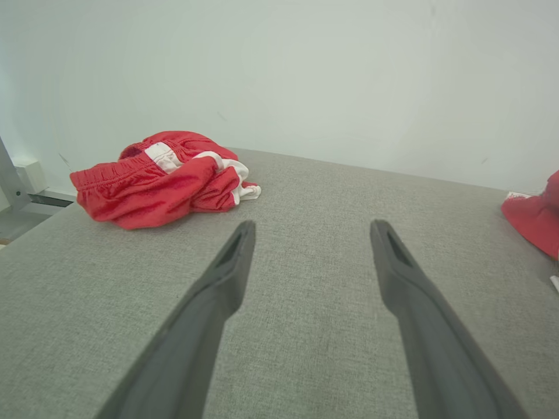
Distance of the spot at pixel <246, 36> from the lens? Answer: Its depth is about 55.3 centimeters.
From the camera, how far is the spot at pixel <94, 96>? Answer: 68.9 centimeters or so.
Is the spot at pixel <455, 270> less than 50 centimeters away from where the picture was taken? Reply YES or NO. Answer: YES
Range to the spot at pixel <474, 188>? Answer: Approximately 39.0 centimeters.
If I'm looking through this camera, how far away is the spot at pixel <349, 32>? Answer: The spot at pixel <349, 32> sits about 50.5 centimeters away.
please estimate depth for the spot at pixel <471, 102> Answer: That's 50.0 centimeters.
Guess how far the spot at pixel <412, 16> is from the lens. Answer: The depth is 46.9 centimeters.
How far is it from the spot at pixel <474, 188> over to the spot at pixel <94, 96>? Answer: Estimated: 81.0 centimeters.
